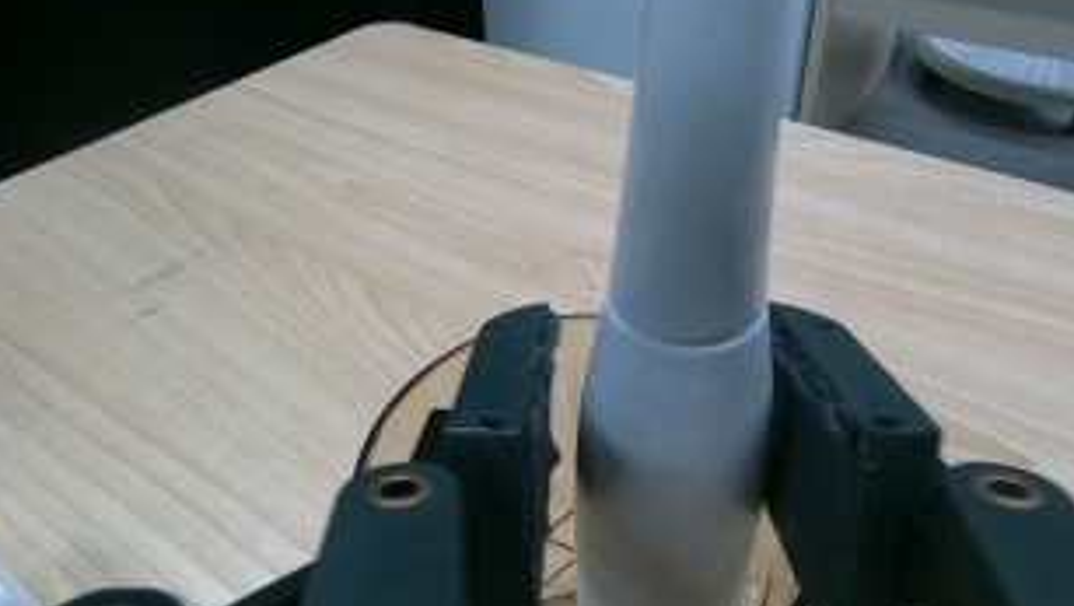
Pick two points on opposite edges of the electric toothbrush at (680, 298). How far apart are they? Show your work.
Real span ≈ 1.8 cm
Opposite edges: (607, 293), (768, 305)
Apparent span = √((768 − 607)² + (305 − 293)²) = 161 px
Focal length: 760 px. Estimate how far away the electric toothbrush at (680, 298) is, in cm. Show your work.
Distance = focal length × real span ÷ apparent span = 760 × 1.8 ÷ 161 = 8.5 cm
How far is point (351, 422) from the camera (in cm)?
26.7
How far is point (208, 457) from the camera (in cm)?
25.7
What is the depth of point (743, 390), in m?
0.085
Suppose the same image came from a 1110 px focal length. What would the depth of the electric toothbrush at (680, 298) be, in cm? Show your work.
Distance = focal length × real span ÷ apparent span = 1110 × 1.8 ÷ 161 = 12.4 cm
